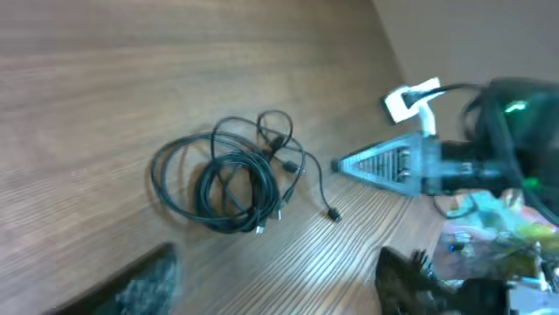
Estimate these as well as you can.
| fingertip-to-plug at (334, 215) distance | 36.7 cm |
